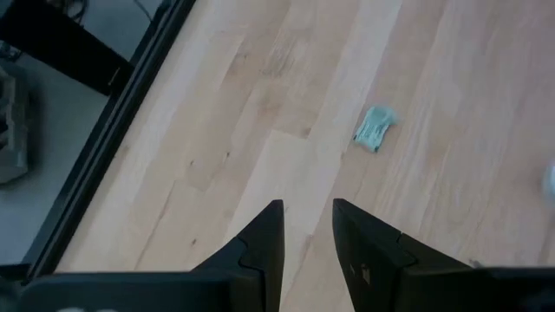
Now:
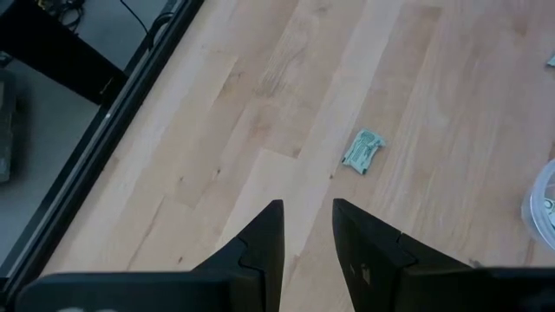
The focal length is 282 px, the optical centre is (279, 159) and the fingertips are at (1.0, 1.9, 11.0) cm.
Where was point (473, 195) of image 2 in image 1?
[491, 170]
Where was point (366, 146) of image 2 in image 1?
[377, 122]
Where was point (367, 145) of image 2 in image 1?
[378, 121]
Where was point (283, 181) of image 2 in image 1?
[293, 162]
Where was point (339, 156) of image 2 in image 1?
[350, 134]
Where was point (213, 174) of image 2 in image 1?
[223, 157]
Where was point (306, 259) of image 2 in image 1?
[320, 238]
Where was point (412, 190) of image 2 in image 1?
[426, 165]
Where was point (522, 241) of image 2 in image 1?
[543, 216]
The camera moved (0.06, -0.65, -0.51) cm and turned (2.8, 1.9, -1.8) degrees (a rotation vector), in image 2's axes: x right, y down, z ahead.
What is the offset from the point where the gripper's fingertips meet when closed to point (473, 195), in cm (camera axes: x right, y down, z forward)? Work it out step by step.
In image 1: (491, 170)
Lens distortion: small
Without the rotation = (491, 170) rotated by (-2.8, -1.9, 1.8) degrees = (477, 190)
Shift in y = 190 - 195 = -5 px, too small to triangulate
Depth ~ 27.5 cm
Right of the camera ~ 19.2 cm
Down from the camera ~ 3.6 cm
Offset = (right, down, depth) - fingertips = (19.2, 3.6, 27.5) - (1.0, 1.9, 11.0) = (18.2, 1.7, 16.5) cm
Between the fingers? no
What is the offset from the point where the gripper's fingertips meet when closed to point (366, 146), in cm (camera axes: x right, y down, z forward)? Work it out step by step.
In image 1: (377, 122)
Lens distortion: small
Without the rotation = (377, 122) rotated by (-2.8, -1.9, 1.8) degrees = (367, 139)
Shift in y = 139 - 146 = -7 px, too small to triangulate
Depth ~ 31.0 cm
Right of the camera = (x - centre x) * depth / focal length = (366 - 279) * 31.0 / 282 = 9.6 cm
Down from the camera = (y - centre y) * depth / focal length = (146 - 159) * 31.0 / 282 = -1.4 cm
Offset = (right, down, depth) - fingertips = (9.6, -1.4, 31.0) - (1.0, 1.9, 11.0) = (8.6, -3.3, 20.0) cm
Between the fingers? no
